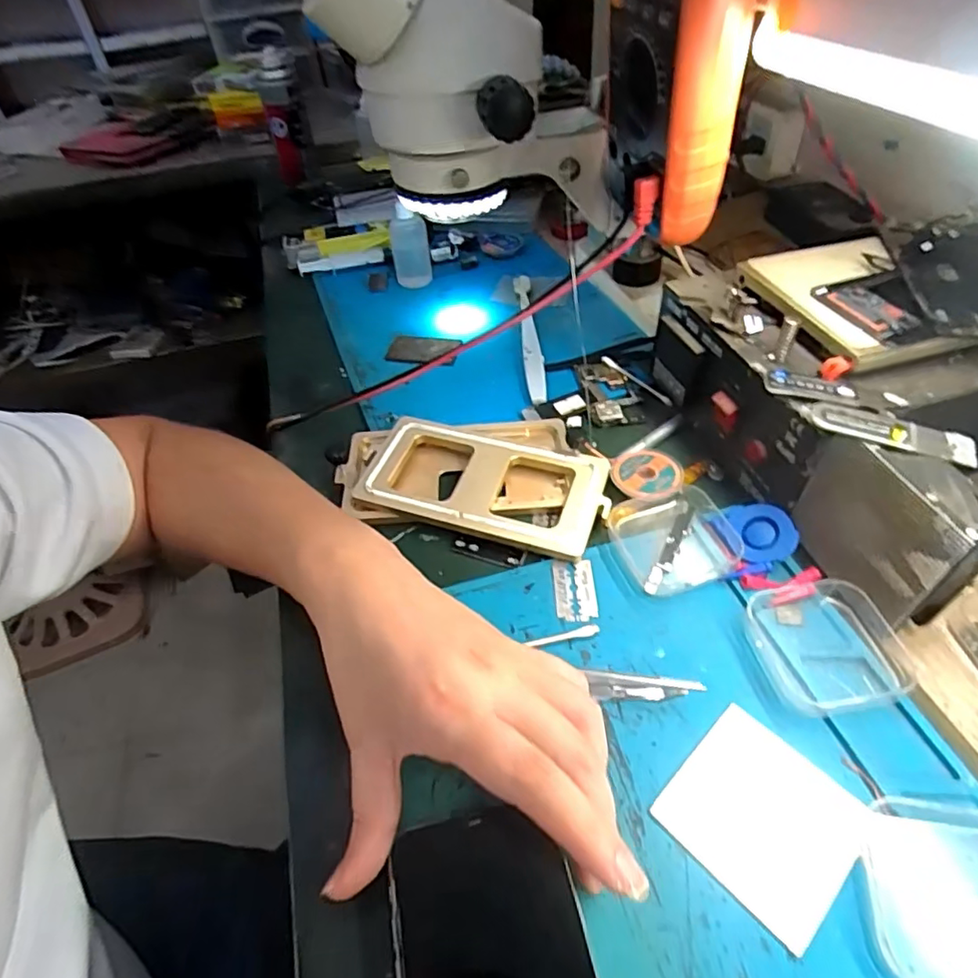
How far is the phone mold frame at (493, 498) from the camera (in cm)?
38.6
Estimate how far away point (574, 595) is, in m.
0.334
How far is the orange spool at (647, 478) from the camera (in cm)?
38.6
